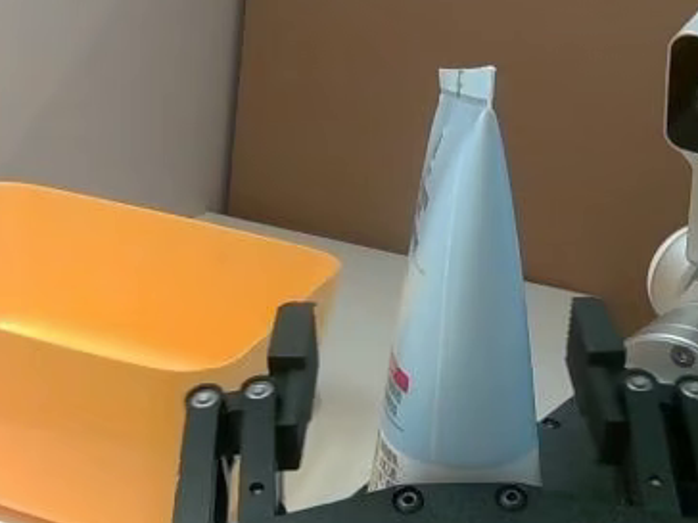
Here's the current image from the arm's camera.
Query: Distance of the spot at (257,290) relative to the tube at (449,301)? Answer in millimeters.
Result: 421 mm
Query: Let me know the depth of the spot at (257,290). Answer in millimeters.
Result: 565 mm
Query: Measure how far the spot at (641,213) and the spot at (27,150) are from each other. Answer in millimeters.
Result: 611 mm
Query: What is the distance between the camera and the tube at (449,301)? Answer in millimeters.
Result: 153 mm
